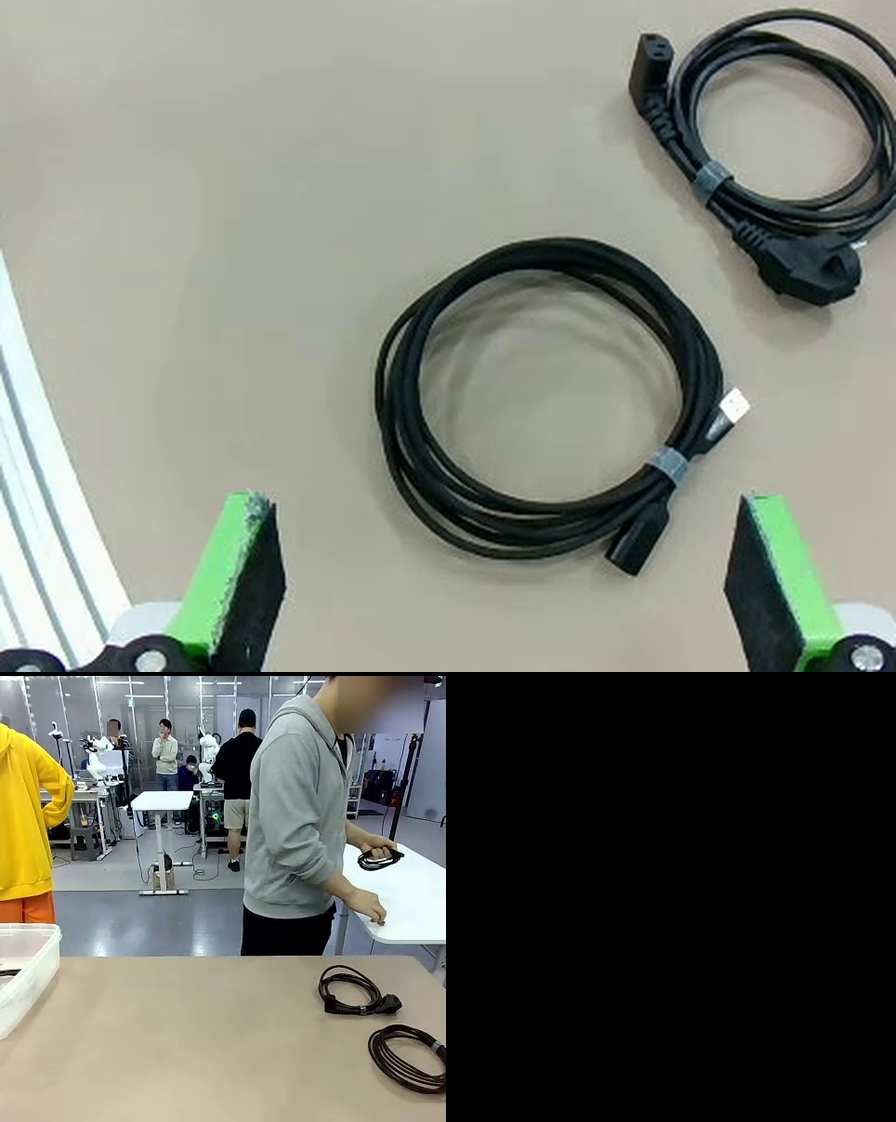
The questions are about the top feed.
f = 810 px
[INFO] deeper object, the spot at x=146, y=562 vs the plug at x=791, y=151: the plug at x=791, y=151
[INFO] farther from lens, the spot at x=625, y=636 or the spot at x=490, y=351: the spot at x=490, y=351
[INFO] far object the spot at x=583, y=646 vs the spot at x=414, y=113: the spot at x=414, y=113
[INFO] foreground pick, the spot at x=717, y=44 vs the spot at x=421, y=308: the spot at x=421, y=308
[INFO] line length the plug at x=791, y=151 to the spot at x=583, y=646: 289 mm
